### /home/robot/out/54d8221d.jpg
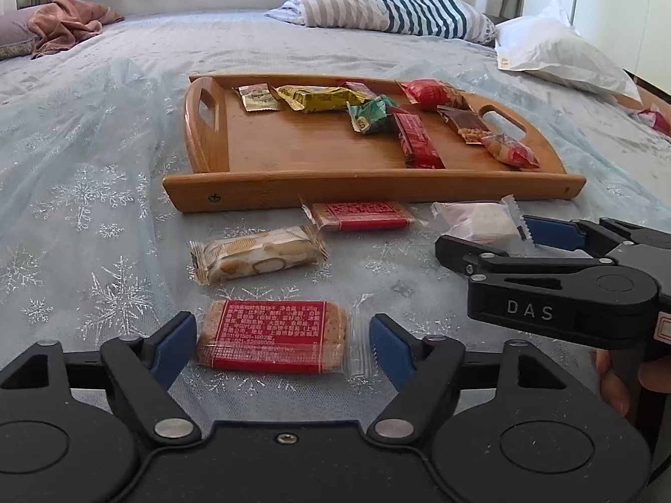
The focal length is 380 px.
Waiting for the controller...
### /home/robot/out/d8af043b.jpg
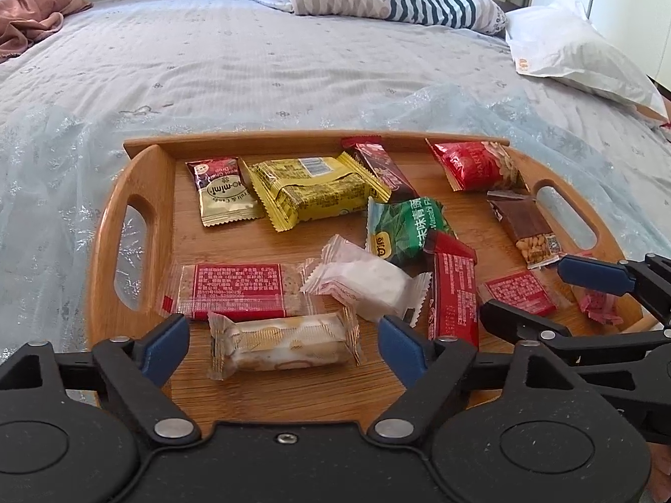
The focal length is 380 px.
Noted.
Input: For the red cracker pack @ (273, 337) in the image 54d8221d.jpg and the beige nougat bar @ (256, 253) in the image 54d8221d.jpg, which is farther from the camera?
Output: the beige nougat bar
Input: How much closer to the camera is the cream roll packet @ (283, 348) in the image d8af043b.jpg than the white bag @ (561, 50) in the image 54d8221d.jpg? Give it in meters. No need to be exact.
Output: 0.64 m
